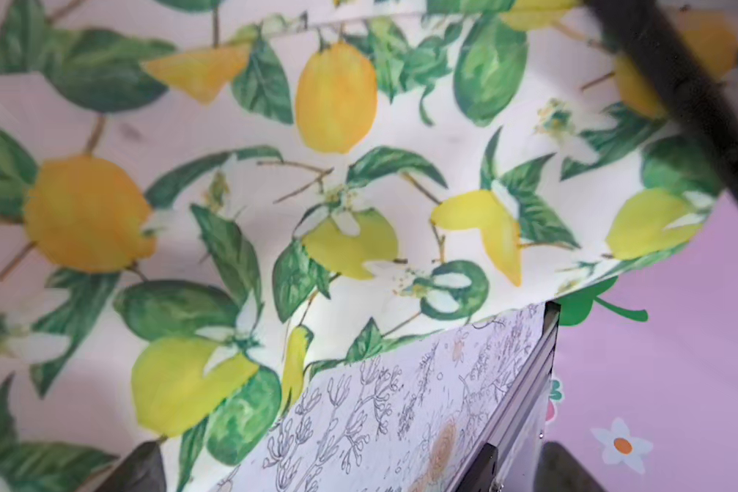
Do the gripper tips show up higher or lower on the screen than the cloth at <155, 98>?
lower
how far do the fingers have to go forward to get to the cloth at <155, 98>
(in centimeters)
2.6
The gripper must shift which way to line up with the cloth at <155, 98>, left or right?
left
